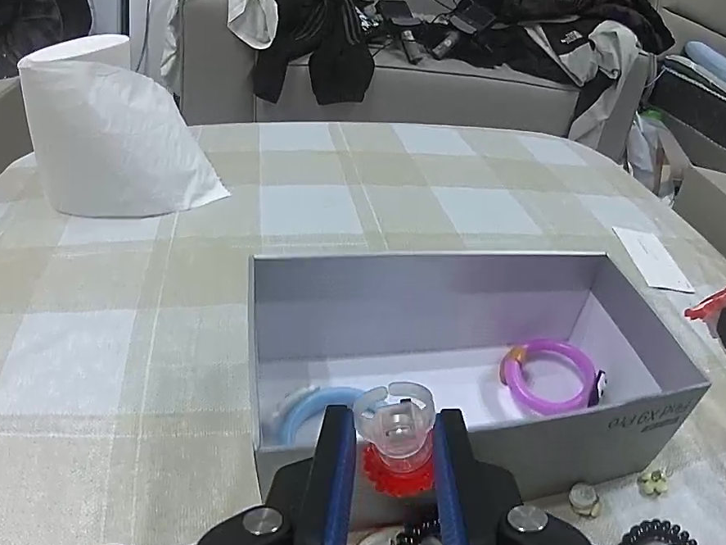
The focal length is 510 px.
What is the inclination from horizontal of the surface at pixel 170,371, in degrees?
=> 0
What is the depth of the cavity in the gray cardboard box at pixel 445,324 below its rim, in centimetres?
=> 6.0
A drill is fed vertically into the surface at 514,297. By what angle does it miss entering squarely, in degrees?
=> 86
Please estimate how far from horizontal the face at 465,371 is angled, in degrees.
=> 4
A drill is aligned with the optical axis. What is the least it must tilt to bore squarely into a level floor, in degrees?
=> 54
